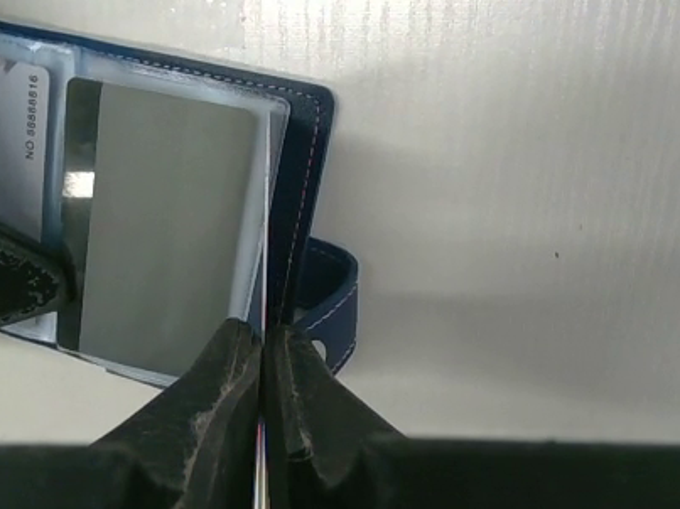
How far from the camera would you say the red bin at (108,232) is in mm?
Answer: no red bin visible
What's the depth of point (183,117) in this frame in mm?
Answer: 178
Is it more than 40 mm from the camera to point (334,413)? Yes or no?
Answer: yes
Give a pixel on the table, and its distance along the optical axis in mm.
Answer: (549,61), 167 mm
